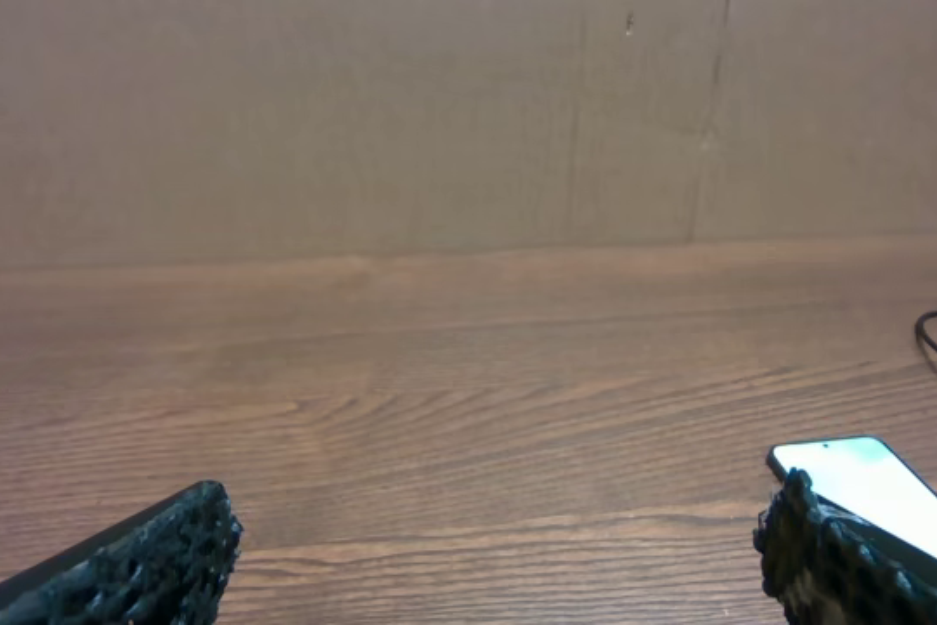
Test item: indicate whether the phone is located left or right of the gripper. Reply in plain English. For the phone, it's right.
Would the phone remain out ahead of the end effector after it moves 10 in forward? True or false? false
